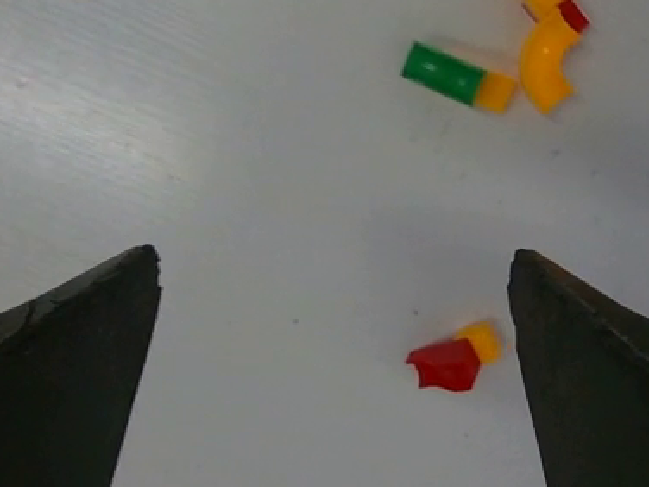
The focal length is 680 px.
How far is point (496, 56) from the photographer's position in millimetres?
286

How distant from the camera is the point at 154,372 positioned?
351 millimetres

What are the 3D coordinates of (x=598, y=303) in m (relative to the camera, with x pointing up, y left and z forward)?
(-0.010, -0.044, 0.108)

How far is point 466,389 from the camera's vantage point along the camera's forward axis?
31.3cm

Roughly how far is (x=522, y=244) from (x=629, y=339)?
0.741 feet

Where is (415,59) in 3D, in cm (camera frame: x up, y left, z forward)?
(7.6, -3.8, 27.4)

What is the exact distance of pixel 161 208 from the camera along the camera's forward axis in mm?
323

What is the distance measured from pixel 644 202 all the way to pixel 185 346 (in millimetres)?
229

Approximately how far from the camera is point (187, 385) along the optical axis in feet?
1.16

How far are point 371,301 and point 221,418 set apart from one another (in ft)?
0.33

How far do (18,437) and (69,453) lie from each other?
0.02 metres

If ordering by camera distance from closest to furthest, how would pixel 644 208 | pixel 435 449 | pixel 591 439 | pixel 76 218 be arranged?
pixel 591 439 < pixel 644 208 < pixel 76 218 < pixel 435 449

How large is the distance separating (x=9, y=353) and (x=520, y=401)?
289 mm

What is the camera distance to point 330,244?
321 mm

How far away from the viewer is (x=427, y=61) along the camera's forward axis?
0.894ft

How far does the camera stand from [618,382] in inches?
3.47

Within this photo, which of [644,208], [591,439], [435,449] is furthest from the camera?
[435,449]

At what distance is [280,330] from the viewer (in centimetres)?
33.8

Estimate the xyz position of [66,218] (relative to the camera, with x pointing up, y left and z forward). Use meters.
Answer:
(0.012, 0.123, 0.329)

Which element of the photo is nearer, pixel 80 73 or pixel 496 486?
pixel 80 73

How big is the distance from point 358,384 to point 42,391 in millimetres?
253

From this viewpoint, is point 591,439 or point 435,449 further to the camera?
point 435,449

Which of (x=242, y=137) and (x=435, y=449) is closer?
(x=242, y=137)
